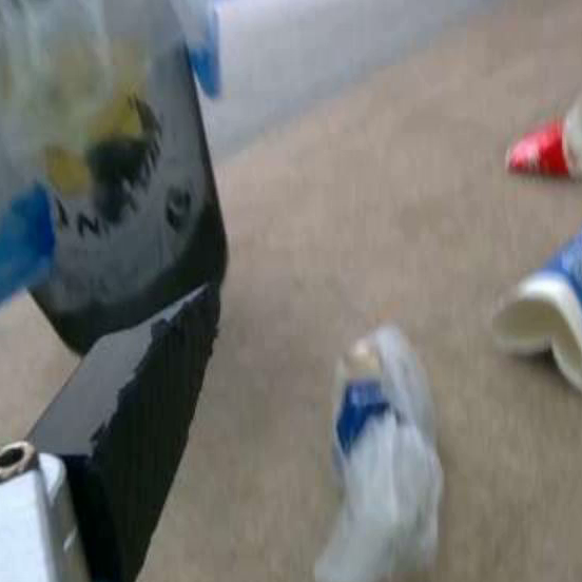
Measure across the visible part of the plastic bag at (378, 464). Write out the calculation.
Real size ≈ 6.9 cm
Edge pixels: (334, 459), (441, 471)
Size in the image = √((441 − 334)² + (471 − 459)²) = 108 px
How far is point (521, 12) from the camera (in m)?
1.258
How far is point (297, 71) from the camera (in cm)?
133.6
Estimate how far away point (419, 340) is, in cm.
45.7
